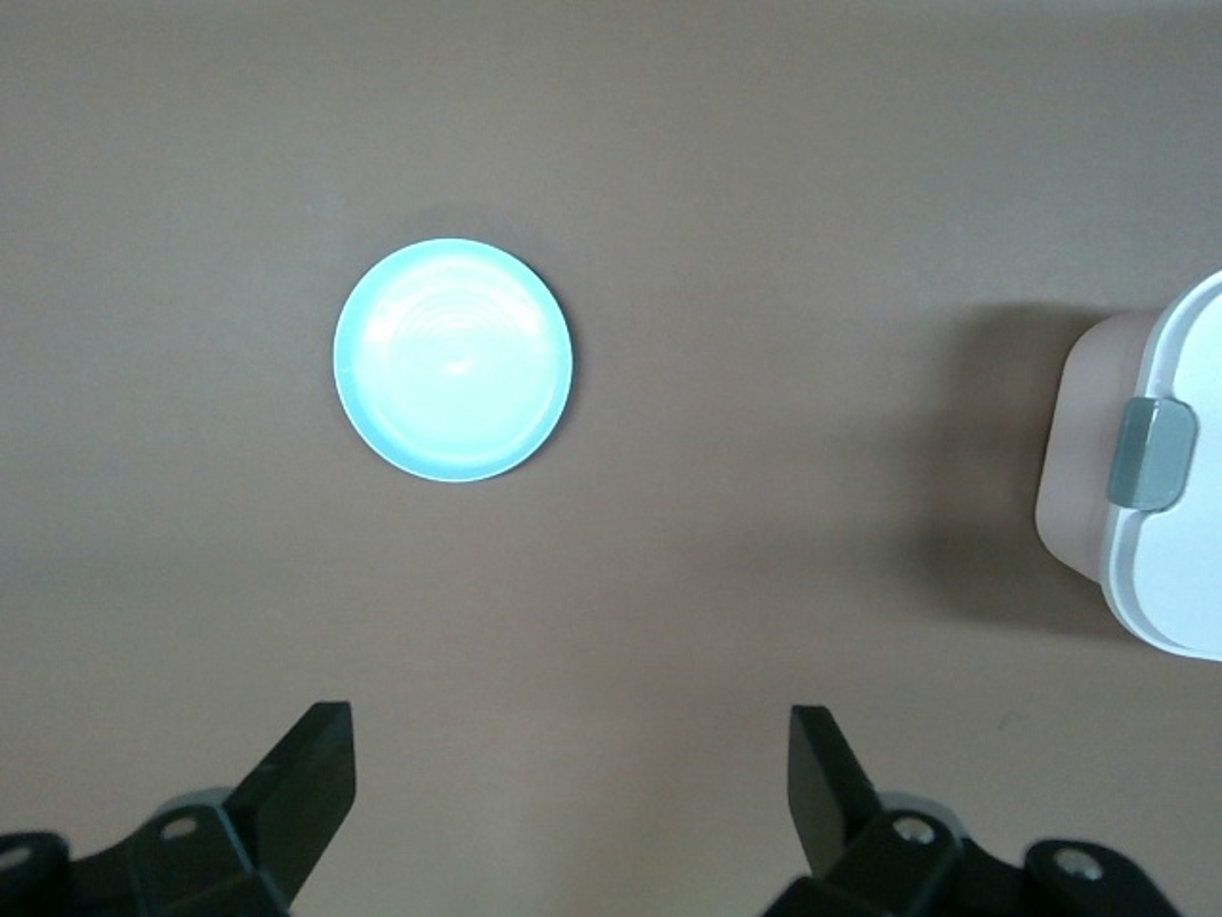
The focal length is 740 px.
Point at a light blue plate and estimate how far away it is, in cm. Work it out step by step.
Position in the image: (451, 335)
Opposite edges: (453, 239), (453, 480)
Size in the image = 480 - 239 = 241 px
Physical size: about 18.4 cm
Distance from the camera = focal length * physical size / size in the image = 740 * 18.4 / 241 = 56.5 cm
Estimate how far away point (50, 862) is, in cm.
9.8
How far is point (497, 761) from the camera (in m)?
0.635
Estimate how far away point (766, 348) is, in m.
0.575
